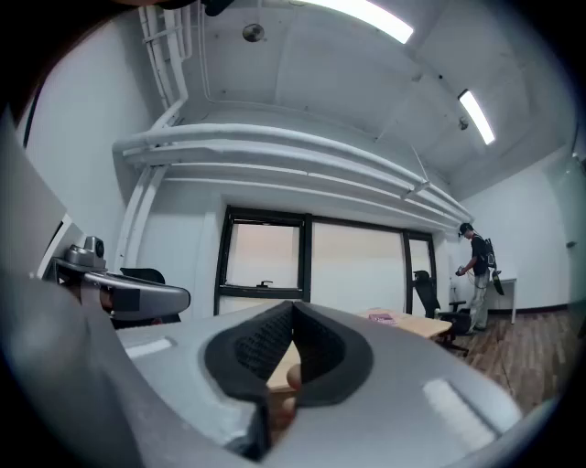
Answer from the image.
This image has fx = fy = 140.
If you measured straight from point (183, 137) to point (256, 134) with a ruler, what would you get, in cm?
roughly 57.6 cm
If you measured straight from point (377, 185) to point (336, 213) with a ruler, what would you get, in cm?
roughly 56.7 cm
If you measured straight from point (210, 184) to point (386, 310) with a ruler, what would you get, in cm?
roughly 219.9 cm
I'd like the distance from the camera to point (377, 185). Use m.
roughly 1.310 m
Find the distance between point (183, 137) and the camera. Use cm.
roughly 74.7 cm
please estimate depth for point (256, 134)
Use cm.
roughly 83.5 cm
